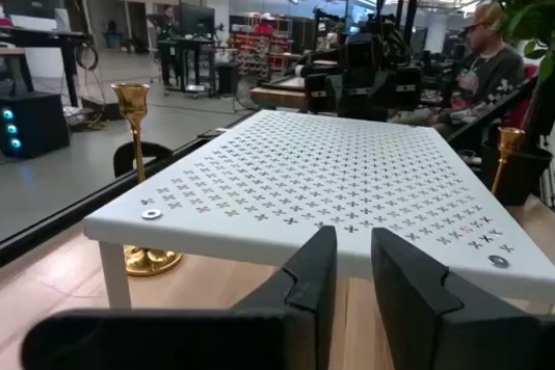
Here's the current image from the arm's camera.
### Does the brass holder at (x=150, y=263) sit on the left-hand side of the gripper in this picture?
Yes.

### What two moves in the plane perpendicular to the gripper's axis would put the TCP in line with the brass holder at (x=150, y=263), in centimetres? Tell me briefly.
Shift 20.7 centimetres left and 14.8 centimetres down.

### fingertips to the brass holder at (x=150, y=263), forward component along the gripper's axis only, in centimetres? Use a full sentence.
In the pointing direction, the distance still to close between the jaws and the brass holder at (x=150, y=263) is 22.3 centimetres.

